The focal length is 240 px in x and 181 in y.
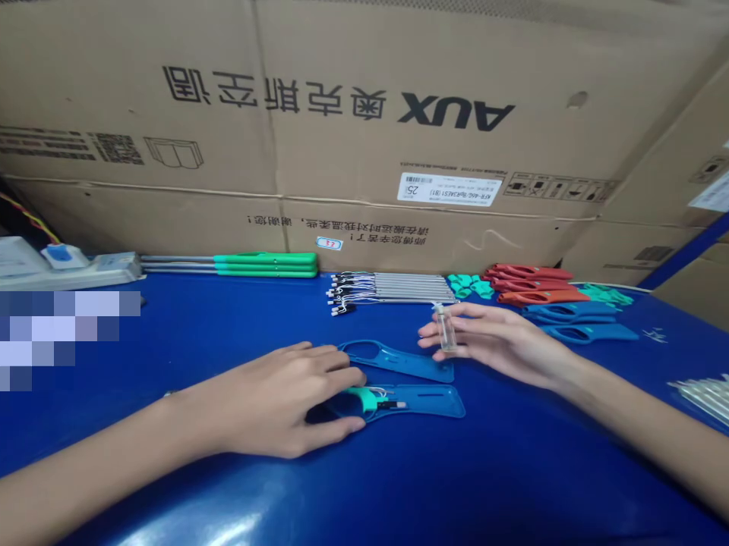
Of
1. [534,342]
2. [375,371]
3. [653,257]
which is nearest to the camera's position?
[534,342]

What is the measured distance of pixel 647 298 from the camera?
0.469m

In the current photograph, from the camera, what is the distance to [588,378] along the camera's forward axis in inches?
7.47

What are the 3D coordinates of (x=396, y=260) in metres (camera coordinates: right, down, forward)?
(0.060, -0.031, 0.443)

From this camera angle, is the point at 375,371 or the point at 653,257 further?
the point at 653,257

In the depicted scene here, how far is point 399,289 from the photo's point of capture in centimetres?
40.7

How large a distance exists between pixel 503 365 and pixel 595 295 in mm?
377

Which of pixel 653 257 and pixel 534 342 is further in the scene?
pixel 653 257

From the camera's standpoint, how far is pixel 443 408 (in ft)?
0.745

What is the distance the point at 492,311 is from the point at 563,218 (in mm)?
290

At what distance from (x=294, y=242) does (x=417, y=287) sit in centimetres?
23.4

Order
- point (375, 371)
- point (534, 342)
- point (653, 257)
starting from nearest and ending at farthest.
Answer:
point (534, 342), point (375, 371), point (653, 257)

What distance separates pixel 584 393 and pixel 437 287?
255 millimetres

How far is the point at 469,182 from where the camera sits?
1.111 feet

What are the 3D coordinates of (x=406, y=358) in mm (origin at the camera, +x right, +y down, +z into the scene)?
(49, 131, 279)

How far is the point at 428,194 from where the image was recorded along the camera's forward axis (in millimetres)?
350

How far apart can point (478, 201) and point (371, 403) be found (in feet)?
1.202

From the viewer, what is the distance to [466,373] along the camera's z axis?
26.5cm

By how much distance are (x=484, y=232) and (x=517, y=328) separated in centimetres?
26.2

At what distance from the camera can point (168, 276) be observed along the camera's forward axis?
0.405m

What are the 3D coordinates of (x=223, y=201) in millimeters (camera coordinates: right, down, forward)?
(-204, -140, 366)

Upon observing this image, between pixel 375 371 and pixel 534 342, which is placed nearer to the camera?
pixel 534 342

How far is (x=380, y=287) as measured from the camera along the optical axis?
0.407 metres
